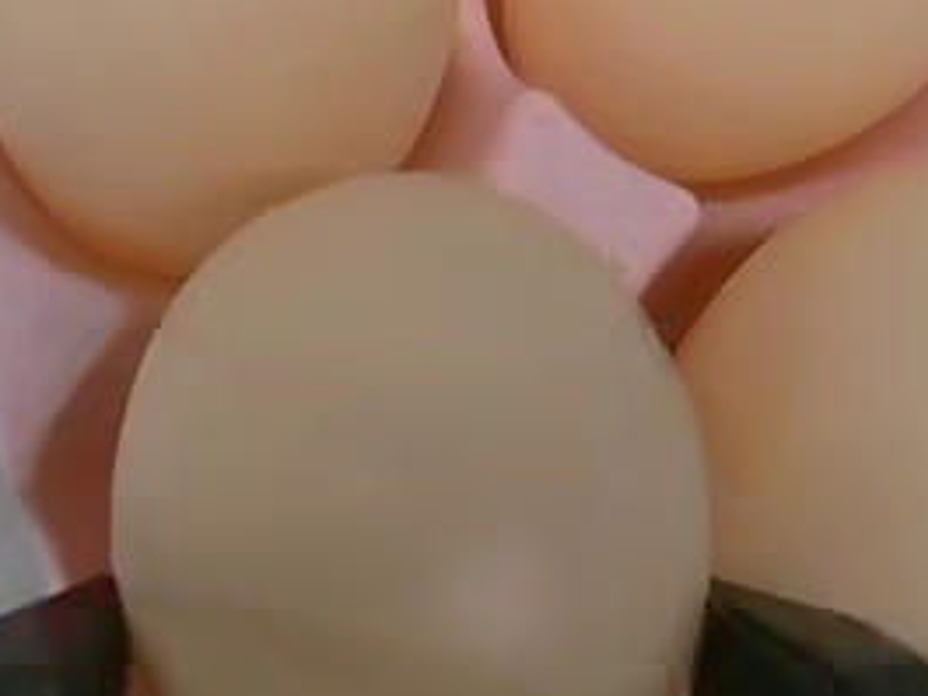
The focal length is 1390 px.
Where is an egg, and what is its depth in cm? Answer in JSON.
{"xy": [407, 536], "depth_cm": 8.2}
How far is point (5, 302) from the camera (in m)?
0.103
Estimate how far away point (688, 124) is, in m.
0.104
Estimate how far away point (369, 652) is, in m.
0.084
